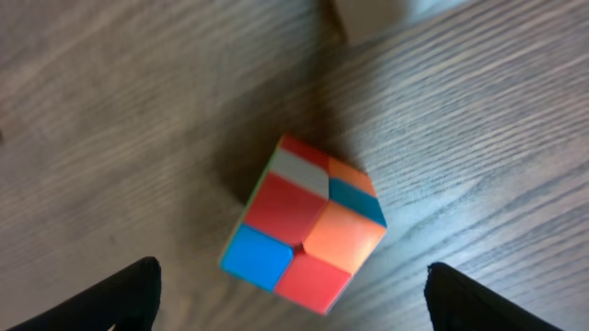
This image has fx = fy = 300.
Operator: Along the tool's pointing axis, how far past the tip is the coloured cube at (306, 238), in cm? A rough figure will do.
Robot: 2 cm
